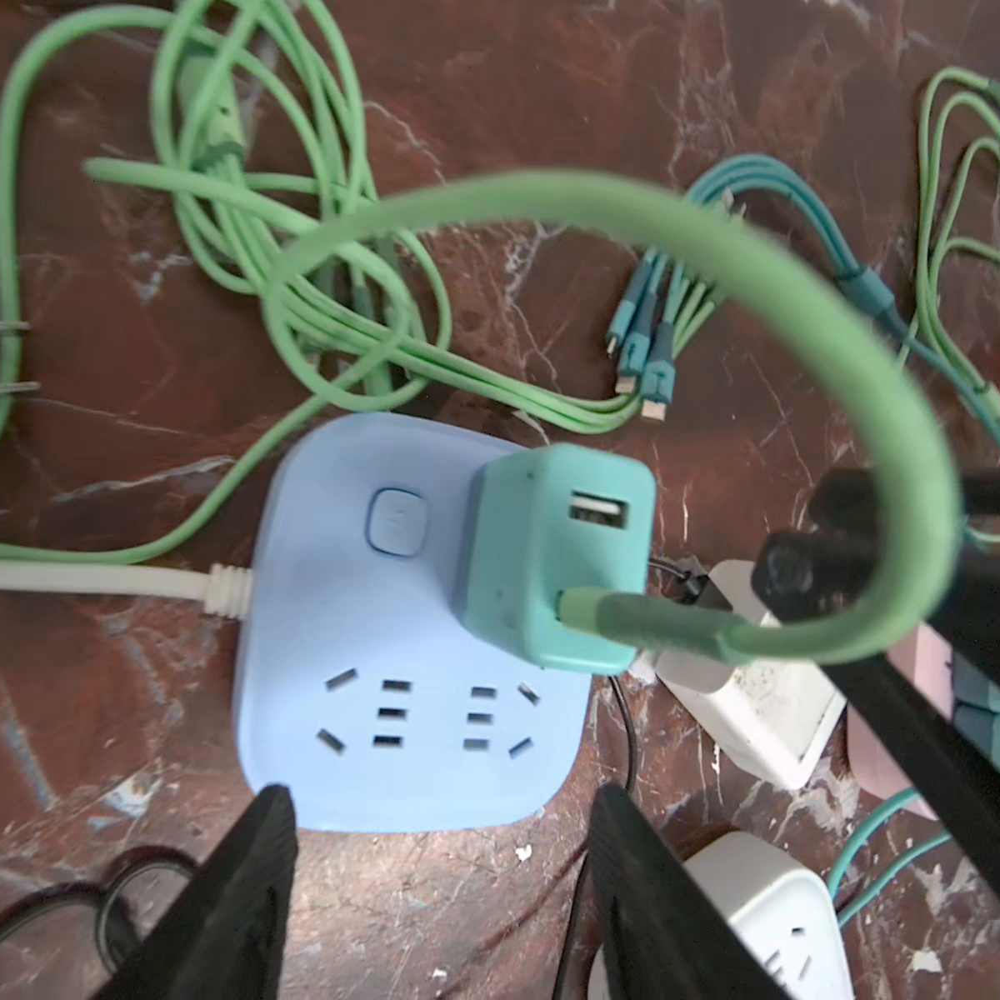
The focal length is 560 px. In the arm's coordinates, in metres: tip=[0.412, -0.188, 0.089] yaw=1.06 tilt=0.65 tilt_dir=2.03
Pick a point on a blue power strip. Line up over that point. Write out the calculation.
Blue power strip: pixel (407, 709)
Spot straight below the gripper: (361, 733)
Offset right in the picture ≈ 0.011 m
Offset up in the picture ≈ 0.004 m
Picture right, in the arm's axes = (cos(yaw), sin(yaw)) = (cos(1.06), sin(1.06)) = (0.489, 0.872)
Picture up, in the arm's axes = (-sin(yaw), cos(yaw)) = (-0.872, 0.489)
Move = offset right × picture right + offset up × picture up = 0.011 × (0.489, 0.872) + 0.004 × (-0.872, 0.489) = (0.002, 0.012) m
Target = tip + move = (0.412, -0.188) + (0.002, 0.012) = (0.414, -0.176) m
Length of the move = √(0.002² + 0.012²) = 0.012 m
Lined up already (within 0.02 m)? 0.012 < 0.02, so yes
